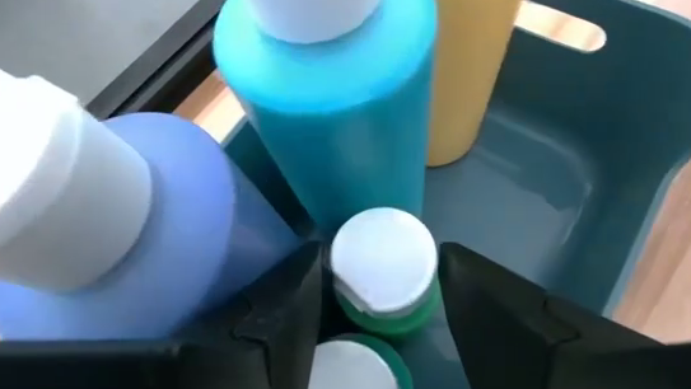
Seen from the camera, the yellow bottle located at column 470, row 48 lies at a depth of 0.135 meters.
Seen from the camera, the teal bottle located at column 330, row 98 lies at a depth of 0.078 meters.
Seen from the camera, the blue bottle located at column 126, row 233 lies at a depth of 0.057 meters.
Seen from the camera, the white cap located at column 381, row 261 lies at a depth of 0.105 meters.
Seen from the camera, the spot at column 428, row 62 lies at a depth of 0.083 meters.
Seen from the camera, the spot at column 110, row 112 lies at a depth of 0.236 meters.
